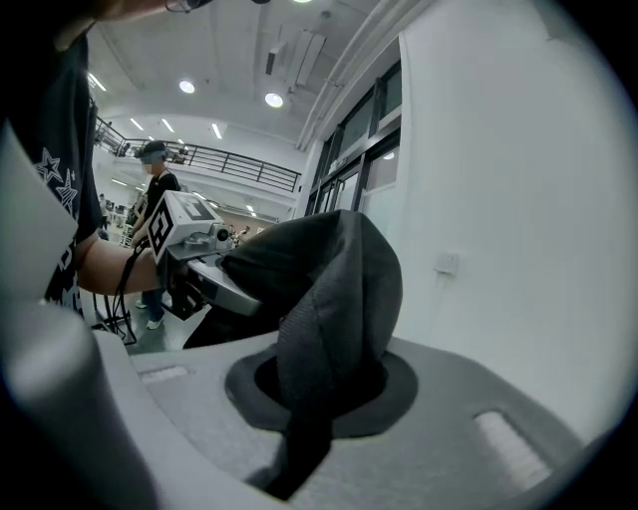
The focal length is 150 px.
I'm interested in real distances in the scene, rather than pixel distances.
The direct distance between the point at [300, 197] and the point at [210, 159] works out to 3.42 metres.
The direct distance between the point at [221, 134] and the point at [355, 146] works out to 4.83 metres.
The direct distance between the point at [434, 289] and the point at [202, 172] works out to 6.01 metres.
The point at [275, 127] has a depth from the camera of 4.09 metres.
Relative to the camera, the point at [202, 172] is deeper than the point at [355, 146] by 1.35 metres.
The distance between the lens and the point at [300, 197] is 4.02 metres.
Of the point at [221, 134] and the point at [434, 289], the more distant from the viewpoint is the point at [221, 134].
